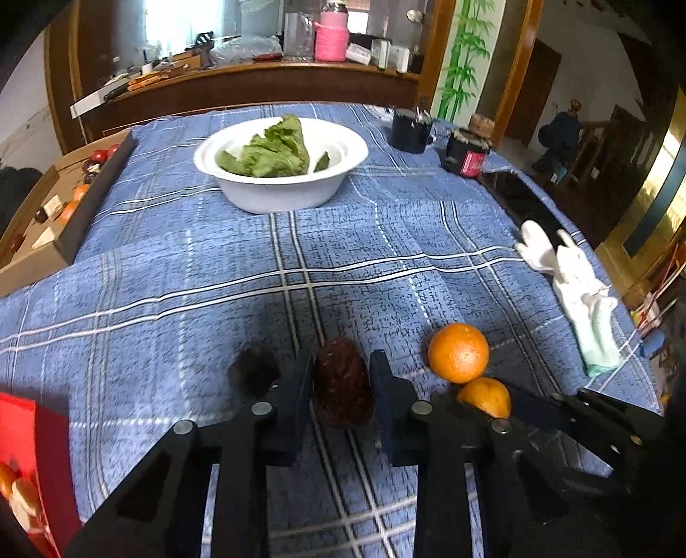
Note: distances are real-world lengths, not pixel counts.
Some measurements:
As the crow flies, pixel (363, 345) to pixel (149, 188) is 29.3 centimetres.
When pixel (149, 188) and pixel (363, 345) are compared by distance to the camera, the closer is pixel (363, 345).
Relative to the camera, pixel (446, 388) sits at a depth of 14.2 centimetres.
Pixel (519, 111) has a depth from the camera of 277.8 centimetres.
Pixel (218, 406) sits 12.2 centimetres from the camera.
